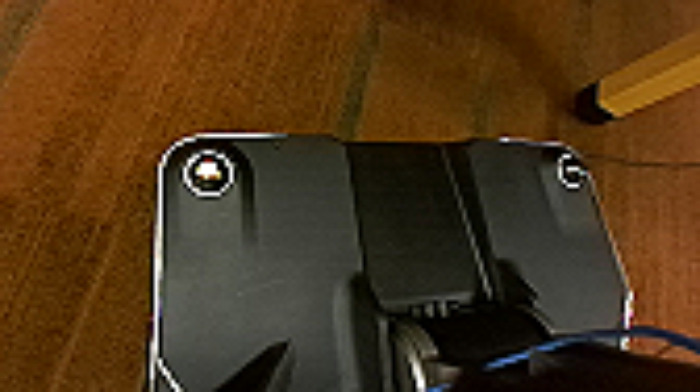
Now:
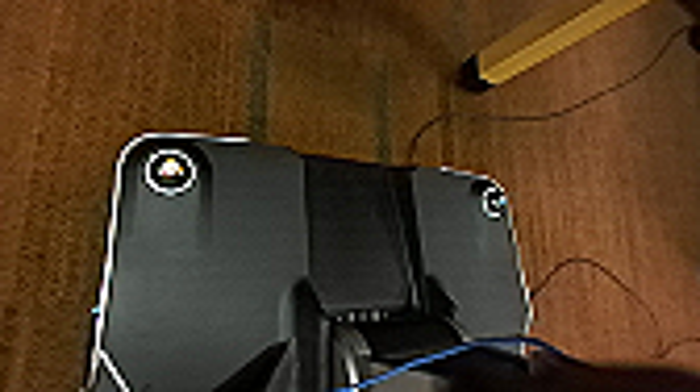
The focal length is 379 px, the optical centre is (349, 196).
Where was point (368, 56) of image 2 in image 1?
[475, 68]
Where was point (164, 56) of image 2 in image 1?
[280, 37]
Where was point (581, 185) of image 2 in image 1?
out of view
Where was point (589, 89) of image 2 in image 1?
out of view
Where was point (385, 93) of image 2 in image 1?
[486, 108]
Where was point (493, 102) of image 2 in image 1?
[611, 137]
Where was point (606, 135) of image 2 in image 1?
out of view
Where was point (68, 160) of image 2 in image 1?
[180, 112]
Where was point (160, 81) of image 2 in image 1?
[271, 58]
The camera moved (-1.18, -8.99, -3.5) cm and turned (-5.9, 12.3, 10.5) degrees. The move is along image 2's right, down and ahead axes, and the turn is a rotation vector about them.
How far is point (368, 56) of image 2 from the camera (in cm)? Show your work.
Same point in image 1: (475, 68)
Lens distortion: small
Corrected for the turn = (475, 68) rotated by (5.9, -12.3, -10.5) degrees = (365, 15)
Parallax in y = 15 − 56 = -41 px
Pixels from centre = 15 − 196 = -181 px
Depth = (focal length × move down − pixels from centre × move ahead) / parallax = (379 × (-8.99) − (-181) × (-3.5)) / (-41) = (-3407.21 − 633.5) / (-41) = -4040.71 / (-41) = 98.6 cm
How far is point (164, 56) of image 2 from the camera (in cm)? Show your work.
Same point in image 1: (280, 37)
Lens distortion: small
Corrected for the turn = (280, 37) rotated by (5.9, -12.3, -10.5) degrees = (149, 0)
Parallax in y = 0 − 56 = -56 px
Pixels from centre = 0 − 196 = -196 px
Depth = (focal length × move down − pixels from centre × move ahead) / parallax = (379 × (-8.99) − (-196) × (-3.5)) / (-56) = (-3407.21 − 686) / (-56) = -4093.21 / (-56) = 73.1 cm
